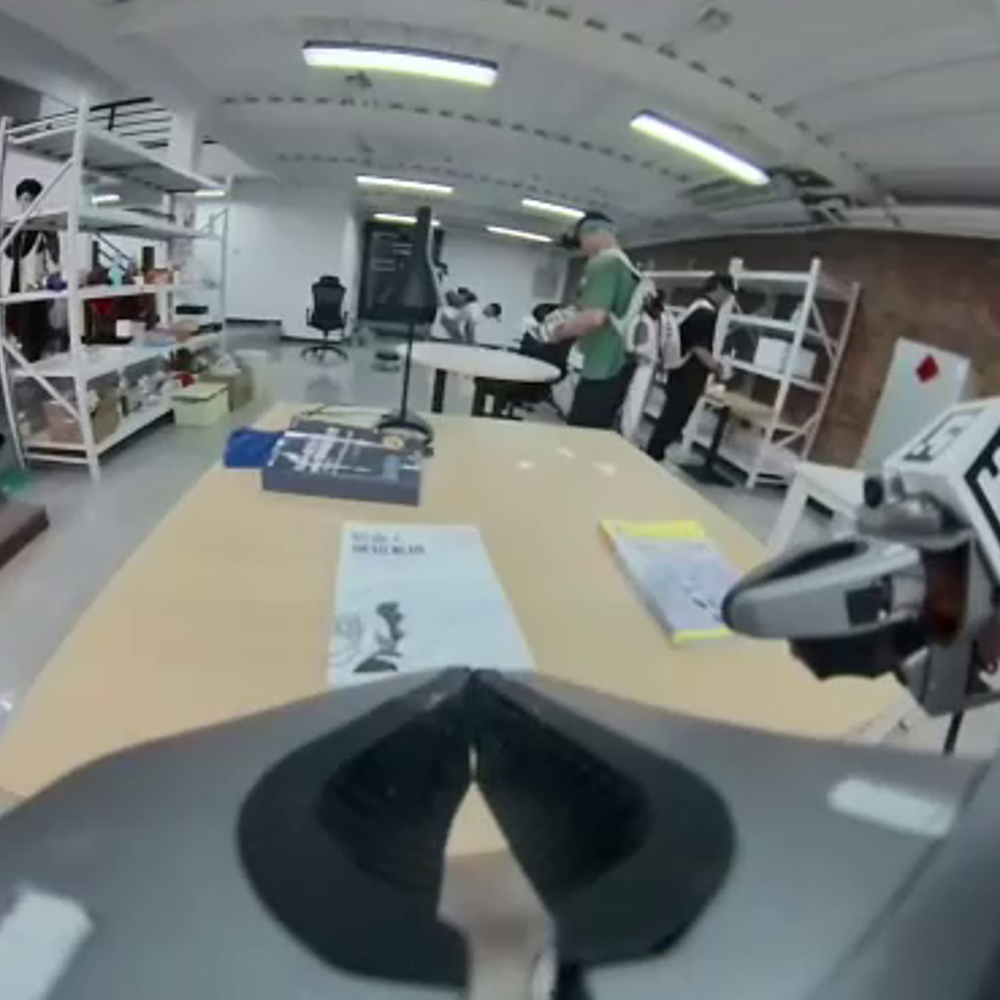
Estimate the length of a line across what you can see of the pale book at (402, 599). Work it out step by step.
True size ~ 19.2 cm
Opposite edges: (333, 606), (503, 591)
Size in the image = sqrt((503 - 333)**2 + (606 - 591)**2) = 171 px
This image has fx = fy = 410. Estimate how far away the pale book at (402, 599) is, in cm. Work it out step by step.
Distance = focal length * true size / size in the image = 410 * 19.2 / 171 = 46.0 cm
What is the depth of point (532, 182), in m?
4.82
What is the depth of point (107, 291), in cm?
159.6
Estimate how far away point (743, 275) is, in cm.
311.0
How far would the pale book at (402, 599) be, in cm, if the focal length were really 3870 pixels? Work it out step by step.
Distance = focal length * true size / size in the image = 3870 * 19.2 / 171 = 434.5 cm
